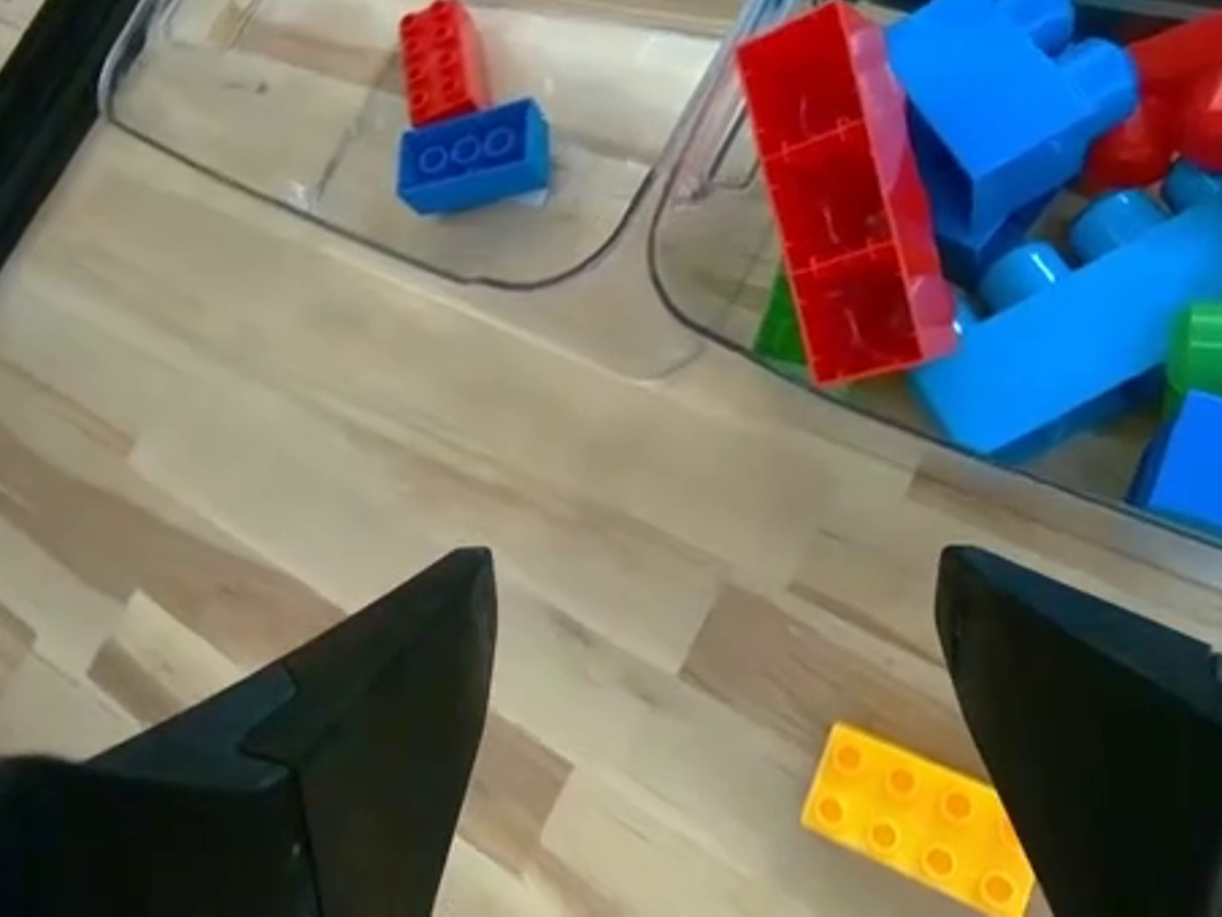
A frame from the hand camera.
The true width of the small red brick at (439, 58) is 3.6 cm.
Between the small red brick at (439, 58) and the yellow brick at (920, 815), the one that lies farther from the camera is the small red brick.
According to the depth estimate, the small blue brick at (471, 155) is 37.5 cm from the camera.
